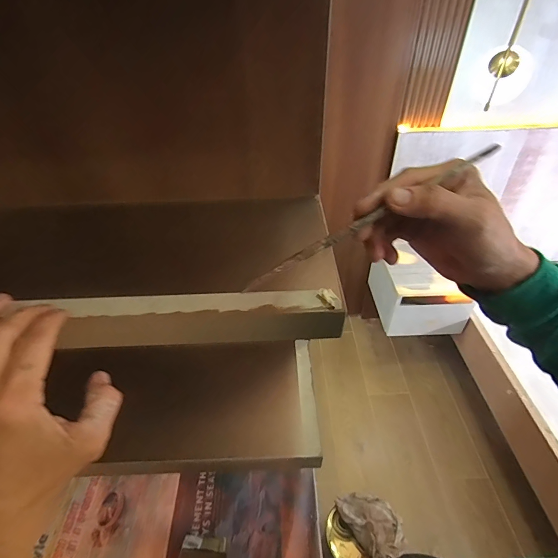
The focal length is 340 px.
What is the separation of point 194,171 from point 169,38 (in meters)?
0.130

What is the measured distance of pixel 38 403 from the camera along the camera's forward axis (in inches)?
8.79

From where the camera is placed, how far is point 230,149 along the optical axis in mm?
394

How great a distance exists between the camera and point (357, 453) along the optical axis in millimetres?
1479

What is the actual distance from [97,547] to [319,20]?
2.692 feet

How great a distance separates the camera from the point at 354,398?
1641 mm

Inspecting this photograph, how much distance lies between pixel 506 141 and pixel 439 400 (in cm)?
112.2

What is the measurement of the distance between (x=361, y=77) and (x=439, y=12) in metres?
0.275

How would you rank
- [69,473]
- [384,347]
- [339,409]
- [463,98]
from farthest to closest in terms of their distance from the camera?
[384,347] > [339,409] > [463,98] > [69,473]

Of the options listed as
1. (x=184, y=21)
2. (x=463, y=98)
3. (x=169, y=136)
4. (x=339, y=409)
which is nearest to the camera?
(x=184, y=21)

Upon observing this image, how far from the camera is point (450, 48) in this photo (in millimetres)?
1150

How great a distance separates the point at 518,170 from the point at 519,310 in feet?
4.796

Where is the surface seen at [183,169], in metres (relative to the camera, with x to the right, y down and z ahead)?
(-0.112, -0.129, 0.405)

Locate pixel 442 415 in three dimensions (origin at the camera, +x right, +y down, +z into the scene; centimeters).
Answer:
(72.4, 60.5, 152.6)

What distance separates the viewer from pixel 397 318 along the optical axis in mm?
1482

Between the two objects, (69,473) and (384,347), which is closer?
(69,473)

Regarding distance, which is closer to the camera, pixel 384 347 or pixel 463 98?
pixel 463 98

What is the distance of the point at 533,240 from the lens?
1.803 meters

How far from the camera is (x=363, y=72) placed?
3.816ft

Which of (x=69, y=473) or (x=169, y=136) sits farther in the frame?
(x=169, y=136)

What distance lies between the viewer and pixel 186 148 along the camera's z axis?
393 millimetres

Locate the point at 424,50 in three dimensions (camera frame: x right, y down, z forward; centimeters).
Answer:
(48.8, -76.4, 115.0)

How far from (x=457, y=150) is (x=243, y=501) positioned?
137.7 cm
